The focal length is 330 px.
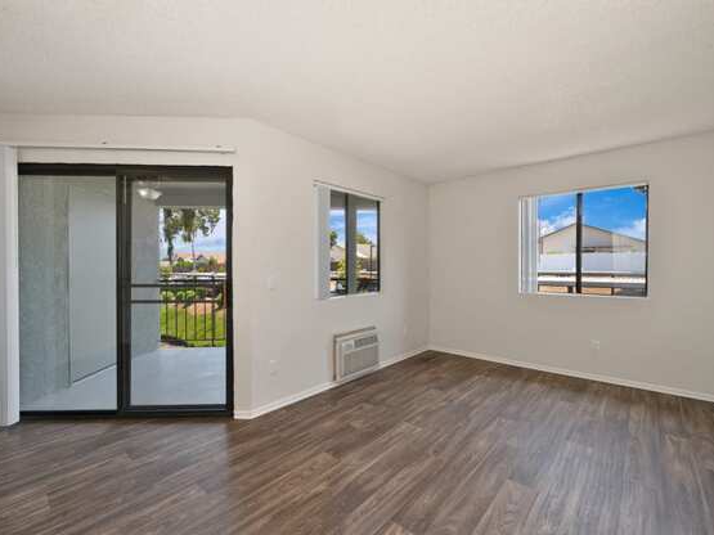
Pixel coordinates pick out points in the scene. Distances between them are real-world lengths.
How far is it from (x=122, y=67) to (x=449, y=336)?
4685 millimetres

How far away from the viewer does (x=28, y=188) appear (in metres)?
2.85

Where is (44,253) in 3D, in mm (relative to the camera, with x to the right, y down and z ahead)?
(-2885, -124, 2994)

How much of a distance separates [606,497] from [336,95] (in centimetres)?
308

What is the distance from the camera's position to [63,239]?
3.07 meters

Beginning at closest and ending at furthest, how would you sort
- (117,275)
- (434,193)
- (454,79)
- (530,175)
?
(454,79), (117,275), (530,175), (434,193)

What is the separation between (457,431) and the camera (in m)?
2.66

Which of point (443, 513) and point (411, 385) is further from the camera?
point (411, 385)

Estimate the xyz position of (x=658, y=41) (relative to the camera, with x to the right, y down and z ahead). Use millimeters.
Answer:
(1678, -1261, 1892)

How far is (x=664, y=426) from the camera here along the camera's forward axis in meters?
2.74

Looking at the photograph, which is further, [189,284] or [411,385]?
[411,385]

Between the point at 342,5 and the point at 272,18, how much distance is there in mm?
375

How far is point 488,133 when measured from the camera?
3203 millimetres

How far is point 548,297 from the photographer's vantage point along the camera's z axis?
4.14 metres

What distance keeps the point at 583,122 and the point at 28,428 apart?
5325 mm

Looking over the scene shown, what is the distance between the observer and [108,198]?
294 cm

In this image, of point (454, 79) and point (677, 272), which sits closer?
point (454, 79)

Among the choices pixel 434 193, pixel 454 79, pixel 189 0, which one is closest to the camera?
pixel 189 0

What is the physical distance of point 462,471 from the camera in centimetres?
214

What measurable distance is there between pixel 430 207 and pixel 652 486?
3913 millimetres

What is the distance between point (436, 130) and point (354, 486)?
2946mm

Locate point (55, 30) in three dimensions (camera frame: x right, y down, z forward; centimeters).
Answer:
(-163, -128, 175)

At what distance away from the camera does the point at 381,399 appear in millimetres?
3289
